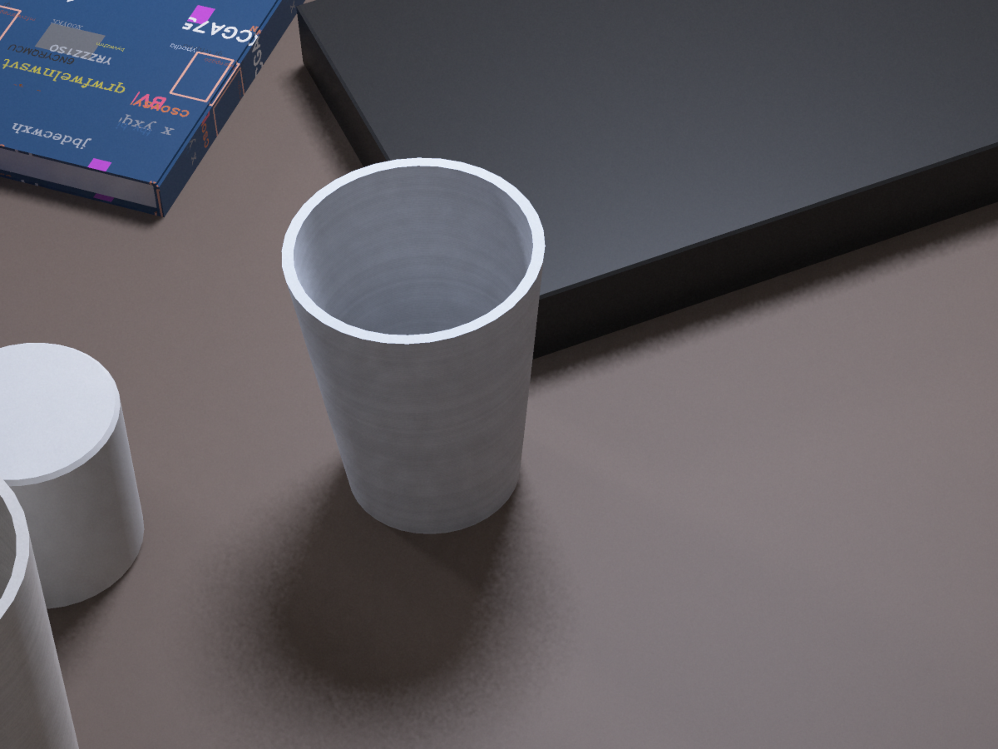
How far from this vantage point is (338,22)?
101.0 centimetres

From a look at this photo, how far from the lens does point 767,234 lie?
37.27 inches

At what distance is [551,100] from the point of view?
0.982 m

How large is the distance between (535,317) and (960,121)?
0.170 metres

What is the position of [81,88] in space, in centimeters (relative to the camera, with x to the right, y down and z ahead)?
(-12.5, -8.5, 101.2)

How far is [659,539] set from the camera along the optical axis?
35.33 inches

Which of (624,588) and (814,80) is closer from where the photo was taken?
(624,588)

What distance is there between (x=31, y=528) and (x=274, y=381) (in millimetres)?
103

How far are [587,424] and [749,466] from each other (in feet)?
0.153

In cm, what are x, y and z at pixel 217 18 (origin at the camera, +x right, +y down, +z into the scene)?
(-8.6, -10.8, 103.0)

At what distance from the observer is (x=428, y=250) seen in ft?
2.939

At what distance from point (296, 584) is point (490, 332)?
0.321 ft

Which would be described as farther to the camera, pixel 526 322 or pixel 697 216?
pixel 697 216

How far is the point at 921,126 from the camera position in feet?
3.171

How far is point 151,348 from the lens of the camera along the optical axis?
3.133ft

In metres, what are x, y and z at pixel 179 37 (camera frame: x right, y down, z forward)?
(-0.097, -0.102, 1.025)

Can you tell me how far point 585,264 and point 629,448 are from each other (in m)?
0.054

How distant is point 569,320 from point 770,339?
0.057 meters

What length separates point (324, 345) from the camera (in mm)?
851

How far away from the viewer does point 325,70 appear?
1007 millimetres
